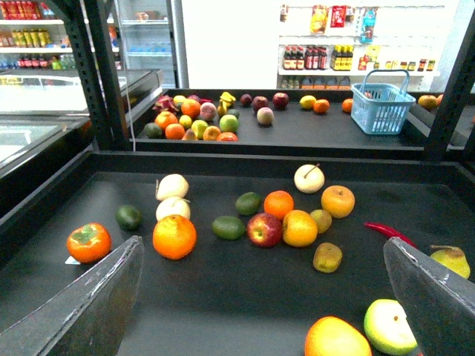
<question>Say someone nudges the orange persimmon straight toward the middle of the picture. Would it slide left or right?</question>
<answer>Right</answer>
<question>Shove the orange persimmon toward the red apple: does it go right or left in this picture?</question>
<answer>Right</answer>
